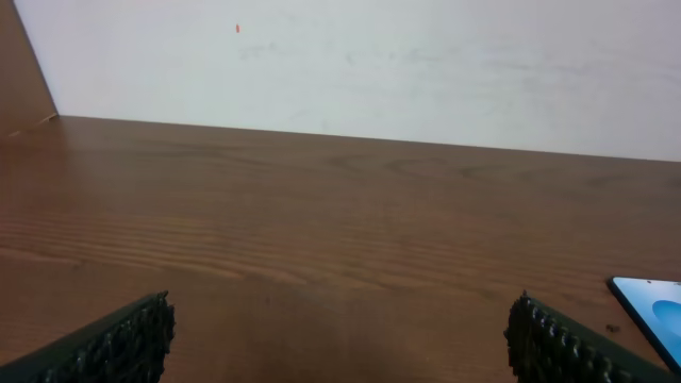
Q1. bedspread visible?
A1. no

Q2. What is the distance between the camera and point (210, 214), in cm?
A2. The camera depth at point (210, 214) is 40.4 cm.

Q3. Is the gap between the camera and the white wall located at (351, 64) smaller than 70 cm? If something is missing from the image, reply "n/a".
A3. yes

